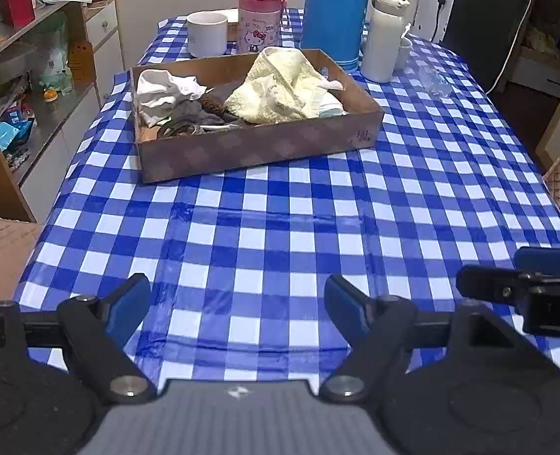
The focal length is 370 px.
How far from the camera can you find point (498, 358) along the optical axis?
6.6 centimetres

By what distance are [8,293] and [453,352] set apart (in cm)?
82.2

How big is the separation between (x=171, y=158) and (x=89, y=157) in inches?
5.54

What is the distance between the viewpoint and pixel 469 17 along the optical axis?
3.078 ft

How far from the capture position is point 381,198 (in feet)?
1.53

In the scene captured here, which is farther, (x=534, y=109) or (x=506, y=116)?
(x=534, y=109)

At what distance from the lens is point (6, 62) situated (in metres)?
0.82

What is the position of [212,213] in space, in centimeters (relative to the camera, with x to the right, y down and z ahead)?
(-7.8, -1.6, 42.0)

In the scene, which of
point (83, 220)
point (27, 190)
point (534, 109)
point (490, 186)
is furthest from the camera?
point (534, 109)

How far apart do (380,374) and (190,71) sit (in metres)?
0.58

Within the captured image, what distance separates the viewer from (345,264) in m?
0.40

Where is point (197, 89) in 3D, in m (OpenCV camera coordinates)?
(-0.124, -0.211, 0.524)

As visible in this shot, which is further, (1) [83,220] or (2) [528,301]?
(1) [83,220]

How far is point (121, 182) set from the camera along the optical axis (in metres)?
0.43

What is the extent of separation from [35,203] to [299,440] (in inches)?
42.85

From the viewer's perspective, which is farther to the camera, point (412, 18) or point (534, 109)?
point (534, 109)

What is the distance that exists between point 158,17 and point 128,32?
0.16 metres

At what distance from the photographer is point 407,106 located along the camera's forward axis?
0.63 metres

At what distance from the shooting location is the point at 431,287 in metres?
0.39

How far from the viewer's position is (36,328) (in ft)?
0.26

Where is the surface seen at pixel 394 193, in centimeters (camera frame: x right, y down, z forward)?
(15.5, -4.3, 47.7)

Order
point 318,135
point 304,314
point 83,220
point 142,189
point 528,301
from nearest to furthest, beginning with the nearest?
point 528,301 < point 304,314 < point 83,220 < point 142,189 < point 318,135

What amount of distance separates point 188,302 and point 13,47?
3.759 feet
